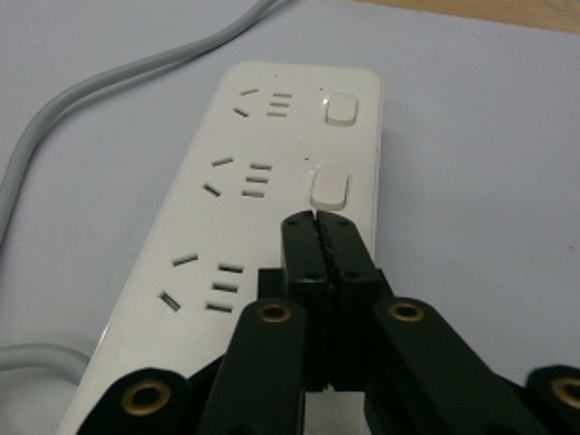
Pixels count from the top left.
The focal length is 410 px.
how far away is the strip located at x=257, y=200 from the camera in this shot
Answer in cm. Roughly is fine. roughly 13 cm
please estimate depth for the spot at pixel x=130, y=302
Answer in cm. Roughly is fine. roughly 11 cm
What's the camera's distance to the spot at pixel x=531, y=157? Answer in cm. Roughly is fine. roughly 18 cm
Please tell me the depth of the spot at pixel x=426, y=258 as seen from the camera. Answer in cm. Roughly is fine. roughly 15 cm
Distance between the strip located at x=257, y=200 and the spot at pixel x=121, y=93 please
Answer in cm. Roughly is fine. roughly 13 cm
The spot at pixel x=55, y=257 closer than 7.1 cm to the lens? no
